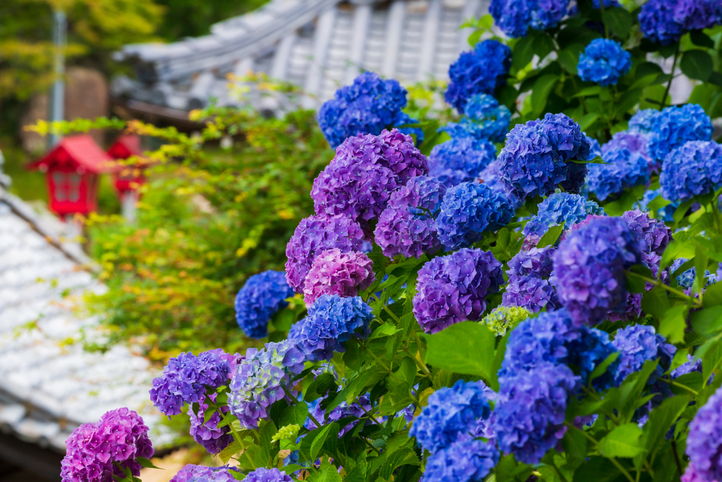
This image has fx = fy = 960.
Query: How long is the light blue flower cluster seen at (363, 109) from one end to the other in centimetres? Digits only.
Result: 18
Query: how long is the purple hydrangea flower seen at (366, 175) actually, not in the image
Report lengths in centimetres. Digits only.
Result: 17
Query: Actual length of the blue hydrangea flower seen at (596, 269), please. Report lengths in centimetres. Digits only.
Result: 13
